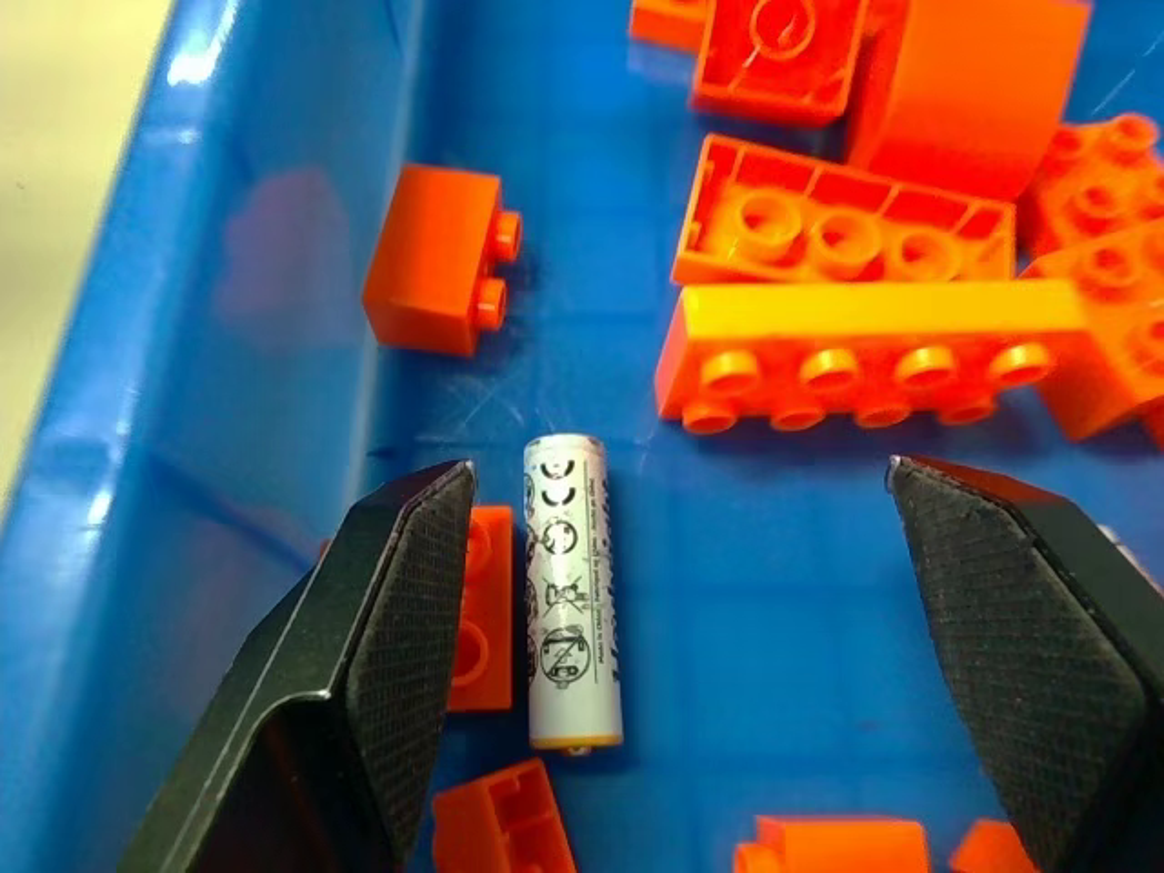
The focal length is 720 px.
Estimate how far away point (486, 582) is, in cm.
11.5
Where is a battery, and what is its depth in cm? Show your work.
Position in the image: (570, 593)
Opposite edges: (567, 433), (576, 751)
Size in the image = √((576 - 567)² + (751 - 433)²) = 318 px
Actual size ≈ 4.8 cm
Distance from the camera = focal length · actual size / size in the image = 720 · 4.8 / 318 = 10.9 cm
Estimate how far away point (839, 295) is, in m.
0.11
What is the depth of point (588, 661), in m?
0.11
